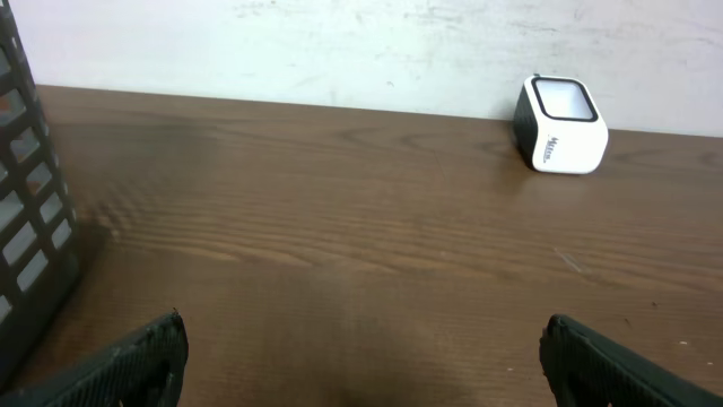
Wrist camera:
How far into the scene is point (566,254), counting from the camera (inches)?
=> 15.6
Where along the depth axis is point (40,318), counting from the camera (inches)?
=> 10.1
What distance is point (590,28) from the camera at (inches)?
=> 21.2
Which object, point (444,231) or point (59,303), has more distance to the camera?
=> point (444,231)
